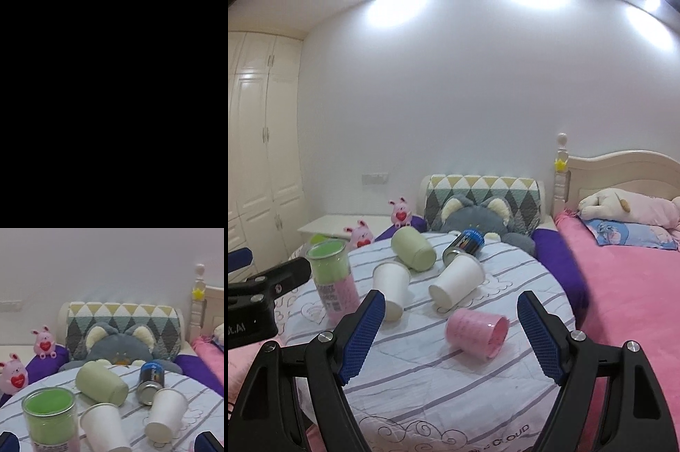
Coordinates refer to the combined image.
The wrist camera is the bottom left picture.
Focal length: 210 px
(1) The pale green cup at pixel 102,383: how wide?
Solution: Roughly 0.072 meters
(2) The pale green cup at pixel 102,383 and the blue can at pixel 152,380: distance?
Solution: Roughly 0.106 meters
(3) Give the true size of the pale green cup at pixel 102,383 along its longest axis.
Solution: Roughly 0.120 meters
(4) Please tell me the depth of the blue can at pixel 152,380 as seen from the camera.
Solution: Roughly 0.446 meters
